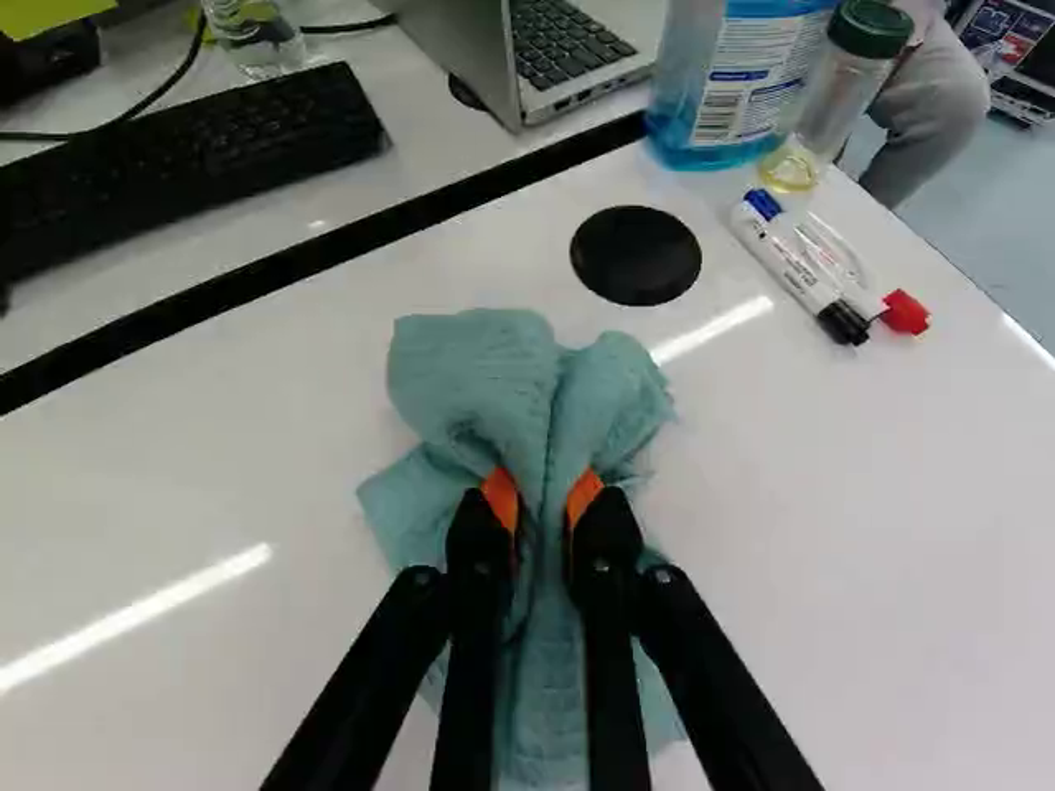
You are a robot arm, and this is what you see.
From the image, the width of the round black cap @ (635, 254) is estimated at 9 cm.
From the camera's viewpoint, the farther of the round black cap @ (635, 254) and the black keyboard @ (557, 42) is the black keyboard.
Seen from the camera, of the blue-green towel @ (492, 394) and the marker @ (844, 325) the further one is the marker.
